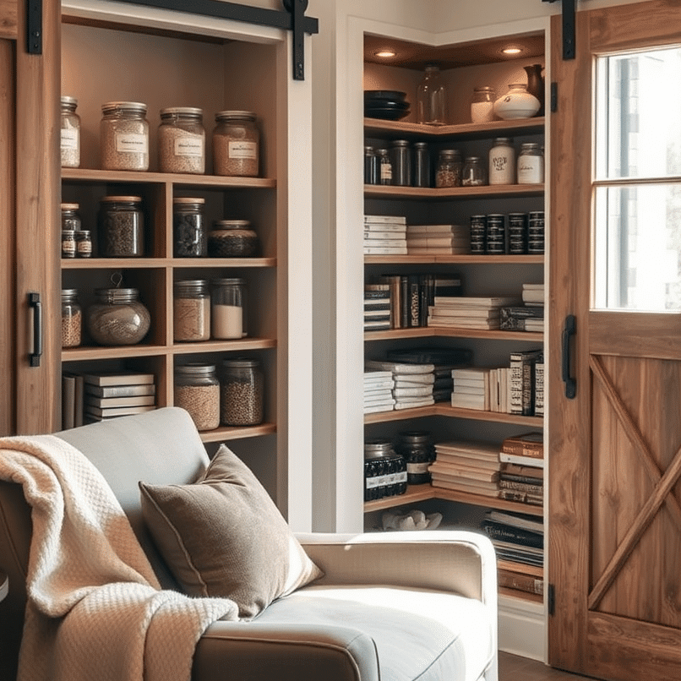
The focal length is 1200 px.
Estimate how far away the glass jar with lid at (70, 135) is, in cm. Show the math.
Endpoints: (70, 96), (70, 166)
Actual span ≈ 19.5 cm
Span in pixels = 166 − 96 = 70 px
Depth = focal length × actual span ÷ span in pixels = 1200 × 19.5 ÷ 70 = 334.3 cm
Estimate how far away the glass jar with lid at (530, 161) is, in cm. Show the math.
Endpoints: (530, 142), (530, 184)
Actual span ≈ 14.0 cm
Span in pixels = 184 − 142 = 42 px
Depth = focal length × actual span ÷ span in pixels = 1200 × 14.0 ÷ 42 = 400.0 cm
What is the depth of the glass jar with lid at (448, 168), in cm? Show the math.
Endpoints: (448, 148), (448, 187)
Actual span ≈ 14.1 cm
Span in pixels = 187 − 148 = 39 px
Depth = focal length × actual span ÷ span in pixels = 1200 × 14.1 ÷ 39 = 433.8 cm
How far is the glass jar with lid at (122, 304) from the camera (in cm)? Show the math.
Endpoints: (118, 271), (118, 345)
Actual span ≈ 21.1 cm
Span in pixels = 345 − 271 = 74 px
Depth = focal length × actual span ÷ span in pixels = 1200 × 21.1 ÷ 74 = 342.2 cm
